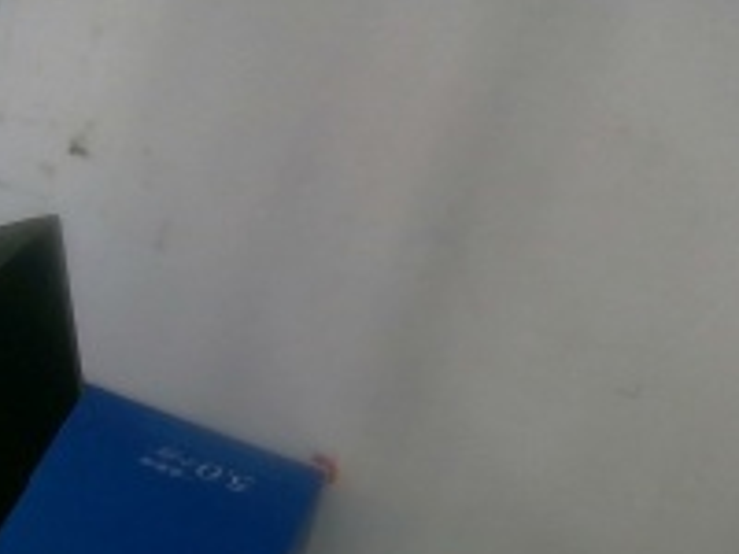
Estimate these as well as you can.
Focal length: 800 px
> Work out how far the spot at pixel (622, 9) is from the camera's viewpoint. I need it in mm.
234 mm.
> Tell me the distance from the viewpoint to the spot at pixel (685, 31). I need it in mm.
233 mm.
> Say the depth of the spot at pixel (441, 156). I need it in mm.
249 mm.
